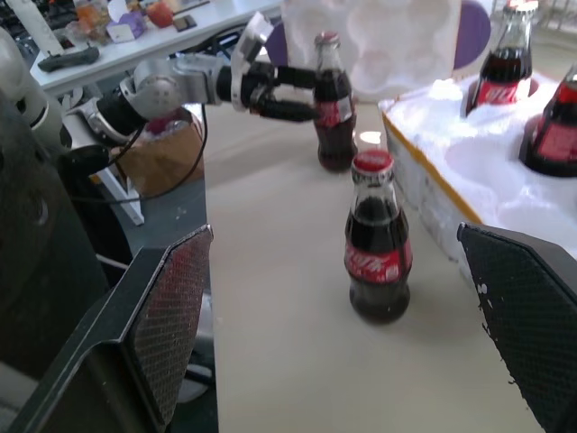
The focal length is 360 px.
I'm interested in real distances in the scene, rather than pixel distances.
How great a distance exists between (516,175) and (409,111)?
12.9 cm

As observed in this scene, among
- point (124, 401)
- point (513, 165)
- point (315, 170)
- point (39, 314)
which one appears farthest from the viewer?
point (315, 170)

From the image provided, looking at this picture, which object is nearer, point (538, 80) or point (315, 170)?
point (538, 80)

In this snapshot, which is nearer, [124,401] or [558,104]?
[124,401]

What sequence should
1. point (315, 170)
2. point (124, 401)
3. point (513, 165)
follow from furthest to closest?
point (315, 170), point (513, 165), point (124, 401)

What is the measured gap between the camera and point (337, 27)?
1.731 feet

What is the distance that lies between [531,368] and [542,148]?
0.332 metres

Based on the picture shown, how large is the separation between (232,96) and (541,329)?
0.411 metres

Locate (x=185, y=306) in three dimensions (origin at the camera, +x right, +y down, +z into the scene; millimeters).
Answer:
(-22, 20, 80)

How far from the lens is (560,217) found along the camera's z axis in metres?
0.294

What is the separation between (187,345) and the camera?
8.0 cm

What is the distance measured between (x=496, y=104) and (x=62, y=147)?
1.626ft

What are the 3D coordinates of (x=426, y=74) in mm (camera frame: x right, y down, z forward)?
(223, -220, 553)

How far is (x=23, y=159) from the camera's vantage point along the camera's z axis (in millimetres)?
277

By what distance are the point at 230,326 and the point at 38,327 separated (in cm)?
16.7

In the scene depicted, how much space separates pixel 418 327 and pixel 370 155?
0.588ft

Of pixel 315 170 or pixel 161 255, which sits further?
pixel 315 170

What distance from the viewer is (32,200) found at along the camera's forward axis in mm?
275

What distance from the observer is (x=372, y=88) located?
58.6 cm

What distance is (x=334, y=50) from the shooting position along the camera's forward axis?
40.8cm

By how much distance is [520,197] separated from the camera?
0.322 metres

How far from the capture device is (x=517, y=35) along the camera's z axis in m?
0.345

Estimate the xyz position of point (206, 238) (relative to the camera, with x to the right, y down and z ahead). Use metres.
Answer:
(-0.021, 0.006, 0.099)
